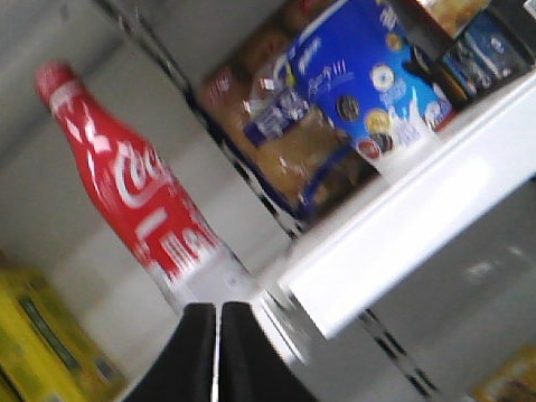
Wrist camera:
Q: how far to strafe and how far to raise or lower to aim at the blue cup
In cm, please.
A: right by 10 centimeters / up by 3 centimeters
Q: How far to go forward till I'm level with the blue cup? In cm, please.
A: 26 centimeters
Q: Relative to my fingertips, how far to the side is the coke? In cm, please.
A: left by 5 centimeters
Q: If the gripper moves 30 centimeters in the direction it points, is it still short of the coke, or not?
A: no
